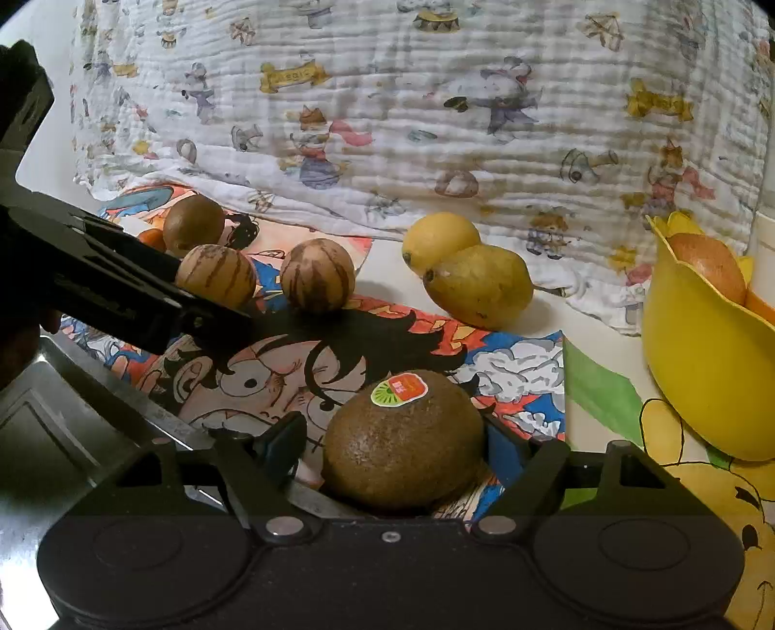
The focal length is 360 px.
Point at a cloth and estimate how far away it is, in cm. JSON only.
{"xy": [514, 359], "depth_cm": 21.7}
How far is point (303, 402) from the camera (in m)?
0.179
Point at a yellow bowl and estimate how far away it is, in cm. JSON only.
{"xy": [698, 349], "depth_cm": 15.0}
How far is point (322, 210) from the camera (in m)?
0.325
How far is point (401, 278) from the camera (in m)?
0.284
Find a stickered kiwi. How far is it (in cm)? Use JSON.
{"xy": [402, 441], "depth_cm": 12.5}
